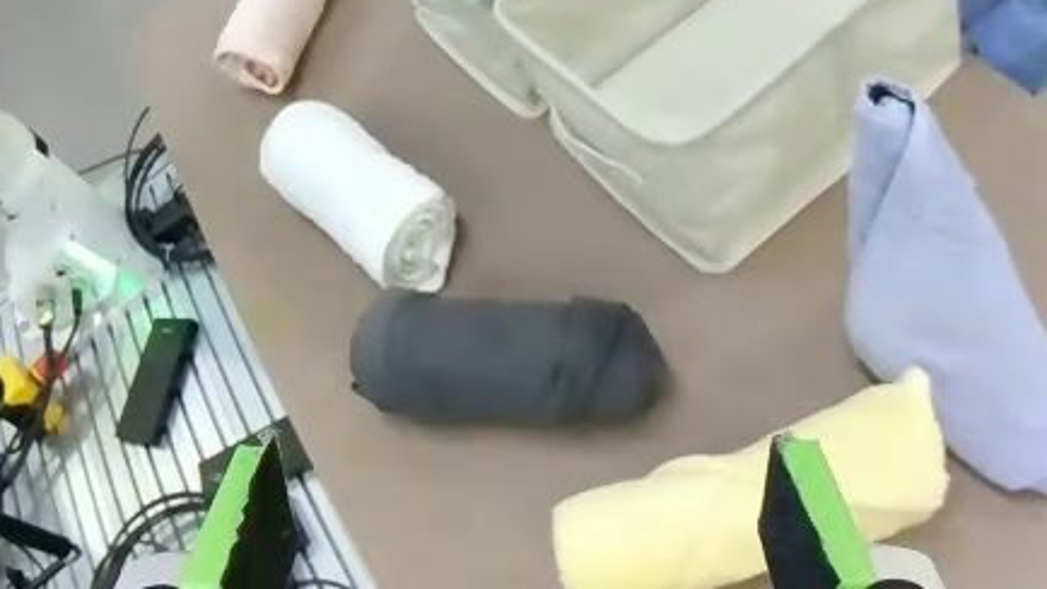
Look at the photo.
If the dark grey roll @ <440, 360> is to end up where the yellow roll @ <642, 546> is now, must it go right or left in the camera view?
right
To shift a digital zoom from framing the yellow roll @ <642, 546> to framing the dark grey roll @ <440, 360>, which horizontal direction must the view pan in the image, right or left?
left
